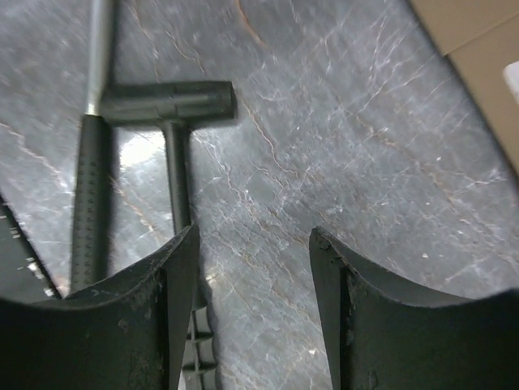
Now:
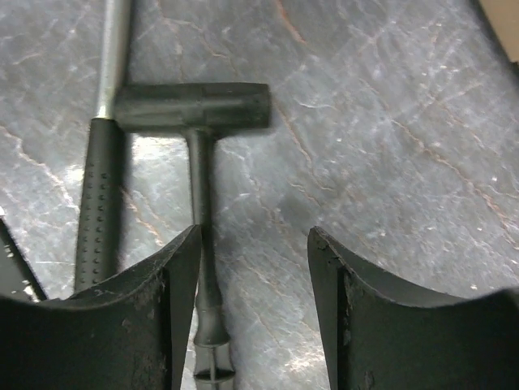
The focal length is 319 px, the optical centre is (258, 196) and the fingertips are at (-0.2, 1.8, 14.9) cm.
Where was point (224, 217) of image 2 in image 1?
[200, 199]
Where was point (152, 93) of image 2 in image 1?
[131, 92]
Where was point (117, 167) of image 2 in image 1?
[106, 157]
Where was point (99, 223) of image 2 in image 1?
[90, 204]
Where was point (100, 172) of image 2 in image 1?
[90, 161]
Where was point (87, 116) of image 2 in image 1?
[79, 114]
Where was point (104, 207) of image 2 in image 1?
[94, 191]
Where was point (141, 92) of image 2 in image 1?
[122, 91]
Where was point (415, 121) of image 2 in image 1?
[365, 109]
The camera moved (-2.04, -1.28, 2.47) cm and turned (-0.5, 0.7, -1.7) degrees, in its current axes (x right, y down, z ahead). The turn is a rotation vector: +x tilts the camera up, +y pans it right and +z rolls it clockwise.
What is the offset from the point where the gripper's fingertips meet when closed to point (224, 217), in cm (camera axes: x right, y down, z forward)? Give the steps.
Same point in image 1: (200, 199)
Lens distortion: small
Corrected for the turn = (200, 199) rotated by (0.5, -0.7, 1.7) degrees = (196, 194)
Disparity in x = 196 - 224 = -28 px
Pixels from centre = 196 - 258 = -62 px
Depth = (focal length · move right - pixels from centre · move ahead) / disparity = (319 · (-2.04) - (-62) · 2.47) / (-28) = (-650.76 - (-153.14)) / (-28) = -497.62 / (-28) = 17.8 cm
Right of the camera = (x - centre x) · depth / focal length = (224 - 258) · 17.8 / 319 = -1.9 cm
Down from the camera = (y - centre y) · depth / focal length = (217 - 196) · 17.8 / 319 = 1.2 cm
From the fingertips = (right, down, depth) - fingertips = (-1.9, 1.2, 17.8) - (-0.2, 1.8, 14.9) = (-1.7, -0.6, 2.9) cm
Between the fingers? no
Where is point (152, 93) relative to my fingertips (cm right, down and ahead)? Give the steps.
Same point in image 1: (131, 92)
Lens distortion: small
Corrected for the turn = (131, 92) rotated by (0.5, -0.7, 1.7) degrees = (129, 85)
Disparity in x = 129 - 152 = -23 px
Pixels from centre = 129 - 258 = -129 px
Depth = (focal length · move right - pixels from centre · move ahead) / disparity = (319 · (-2.04) - (-129) · 2.47) / (-23) = (-650.76 - (-318.63)) / (-23) = -332.13 / (-23) = 14.4 cm
Right of the camera = (x - centre x) · depth / focal length = (152 - 258) · 14.4 / 319 = -4.8 cm
Down from the camera = (y - centre y) · depth / focal length = (93 - 196) · 14.4 / 319 = -4.6 cm
From the fingertips = (right, down, depth) - fingertips = (-4.8, -4.6, 14.4) - (-0.2, 1.8, 14.9) = (-4.6, -6.4, -0.5) cm
Between the fingers? no
